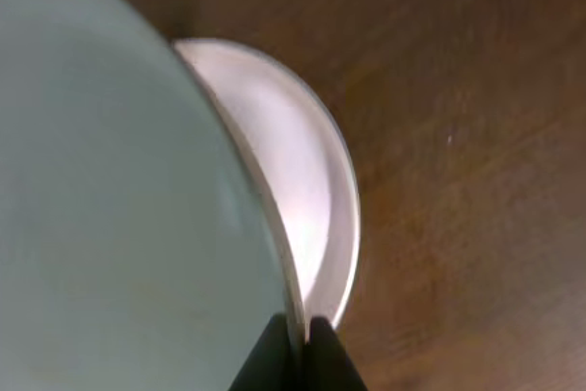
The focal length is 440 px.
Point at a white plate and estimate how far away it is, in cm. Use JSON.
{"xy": [309, 204], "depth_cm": 21.3}
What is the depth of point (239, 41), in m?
0.240
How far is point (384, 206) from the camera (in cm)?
21.0
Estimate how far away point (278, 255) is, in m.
0.096
